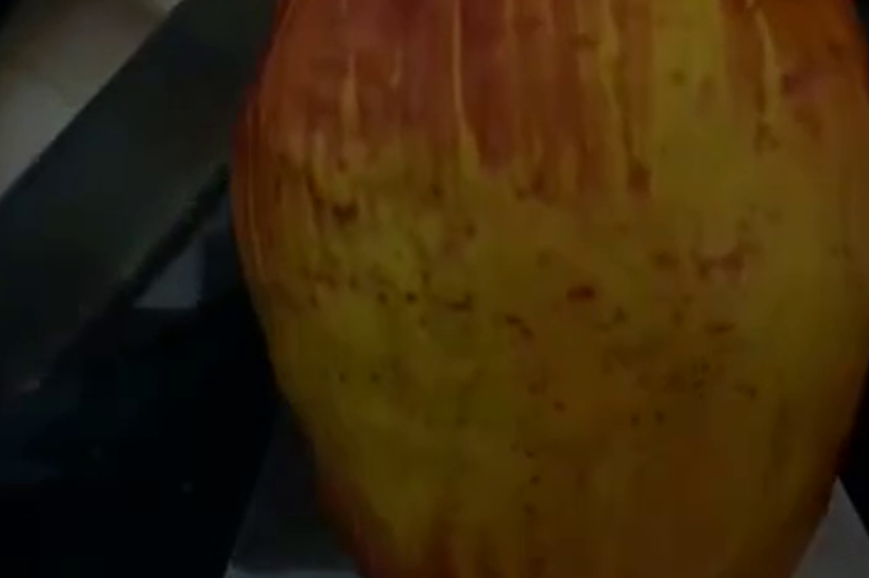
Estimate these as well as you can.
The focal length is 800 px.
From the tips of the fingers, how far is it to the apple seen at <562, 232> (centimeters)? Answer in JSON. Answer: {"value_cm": 4.3}
